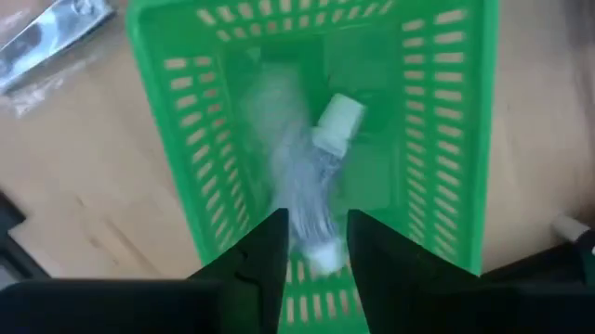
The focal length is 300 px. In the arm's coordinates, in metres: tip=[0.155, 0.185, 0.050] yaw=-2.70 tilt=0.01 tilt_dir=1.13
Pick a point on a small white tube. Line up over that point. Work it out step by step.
Small white tube: at (320, 162)
Where the gripper would land: (319, 185)
Error right in the picture ~ 0.001 m
Error up in the picture ~ 0.009 m
Picture right, in the arm's axes = (cos(yaw), sin(yaw)) = (cos(-2.70), sin(-2.70)) = (-0.904, -0.427)
Picture up, in the arm's axes = (-sin(yaw), cos(yaw)) = (0.427, -0.904)
Move = error right * picture right + error up * picture up = 0.001 * (-0.904, -0.427) + 0.009 * (0.427, -0.904) = (0.003, -0.009) m
Goal = tip + move = (0.155, 0.185) + (0.003, -0.009) = (0.158, 0.176) m
Length of the move = sqrt(0.003**2 + (-0.009)**2) = 0.009 m
Lined up already (within 0.02 m)? 0.009 < 0.02, so yes
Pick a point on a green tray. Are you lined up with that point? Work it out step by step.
Green tray: at (177, 121)
Where the gripper would land: (319, 185)
Error right in the picture ~ -0.053 m
Error up in the picture ~ 0.034 m
Picture right, in the arm's axes = (cos(yaw), sin(yaw)) = (cos(-2.70), sin(-2.70)) = (-0.904, -0.427)
Picture up, in the arm's axes = (-sin(yaw), cos(yaw)) = (0.427, -0.904)
Move = error right * picture right + error up * picture up = -0.053 * (-0.904, -0.427) + 0.034 * (0.427, -0.904) = (0.062, -0.008) m
Goal = tip + move = (0.155, 0.185) + (0.062, -0.008) = (0.217, 0.177) m
Length of the move = sqrt(0.062**2 + (-0.008)**2) = 0.063 m
Lined up (within 0.02 m)? 0.063 >= 0.02, so no
